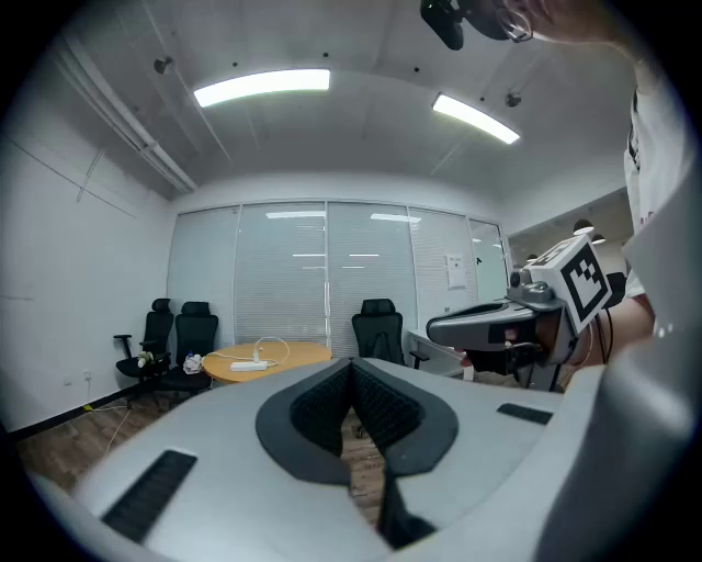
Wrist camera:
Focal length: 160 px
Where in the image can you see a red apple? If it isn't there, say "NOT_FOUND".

NOT_FOUND

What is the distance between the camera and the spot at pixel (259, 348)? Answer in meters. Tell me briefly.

About 1.30 m from the camera.

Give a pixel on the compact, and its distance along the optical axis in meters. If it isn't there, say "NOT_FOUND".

NOT_FOUND

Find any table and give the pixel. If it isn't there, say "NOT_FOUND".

(287, 355)

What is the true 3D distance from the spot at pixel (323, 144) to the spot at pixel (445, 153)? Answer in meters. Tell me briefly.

Best guess: 2.07 m.

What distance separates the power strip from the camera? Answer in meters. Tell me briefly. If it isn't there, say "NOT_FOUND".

About 0.84 m from the camera.

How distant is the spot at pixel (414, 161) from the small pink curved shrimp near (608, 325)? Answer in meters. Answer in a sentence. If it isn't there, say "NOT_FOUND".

NOT_FOUND

